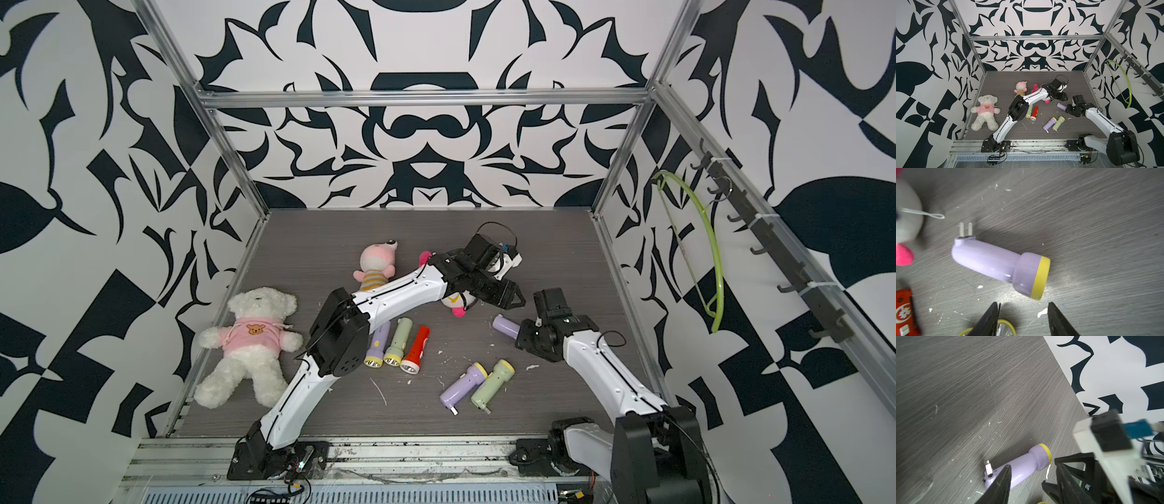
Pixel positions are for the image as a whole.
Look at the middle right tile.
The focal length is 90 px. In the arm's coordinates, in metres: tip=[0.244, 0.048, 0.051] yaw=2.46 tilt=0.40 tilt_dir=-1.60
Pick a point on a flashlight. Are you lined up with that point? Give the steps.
Flashlight: at (997, 264)
Spot straight below the gripper: (1033, 286)
Error right in the image ~ -0.035 m
Error up in the image ~ 0.036 m
Image right, in the arm's axes = (cos(yaw), sin(yaw)) = (cos(2.46), sin(2.46)) = (-0.777, 0.630)
Image up, in the arm's axes = (-sin(yaw), cos(yaw)) = (-0.630, -0.777)
Move = error right * image right + error up * image up = -0.035 * (-0.777, 0.630) + 0.036 * (-0.630, -0.777) = (0.005, -0.050) m
New position = tip + move = (0.244, 0.048) + (0.005, -0.050) = (0.249, -0.002) m
Length of the move = sqrt(0.005**2 + (-0.050)**2) = 0.050 m
Lined up (within 0.02 m)? 0.050 >= 0.02, so no
